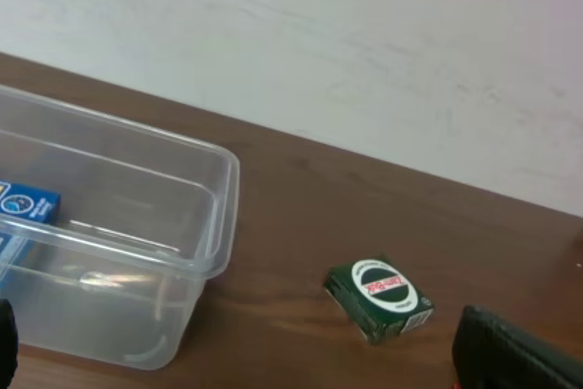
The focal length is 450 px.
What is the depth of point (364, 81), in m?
0.582
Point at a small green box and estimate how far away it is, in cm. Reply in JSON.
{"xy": [382, 300], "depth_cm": 34.2}
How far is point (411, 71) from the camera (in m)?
0.571
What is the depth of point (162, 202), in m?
0.338
